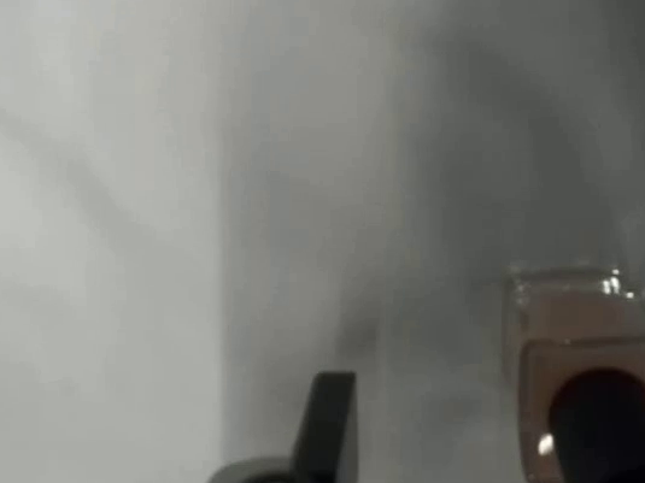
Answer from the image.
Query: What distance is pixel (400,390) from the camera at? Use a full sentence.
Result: The estimated depth of pixel (400,390) from the camera is 0.189 m.
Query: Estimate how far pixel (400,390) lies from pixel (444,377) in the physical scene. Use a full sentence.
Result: Taking depth into account, pixel (444,377) and pixel (400,390) are 0.010 m apart.
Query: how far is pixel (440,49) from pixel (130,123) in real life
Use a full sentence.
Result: From pixel (130,123) to pixel (440,49) it is 0.063 m.
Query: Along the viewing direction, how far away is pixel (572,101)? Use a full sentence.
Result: In camera coordinates, pixel (572,101) has a depth of 0.169 m.
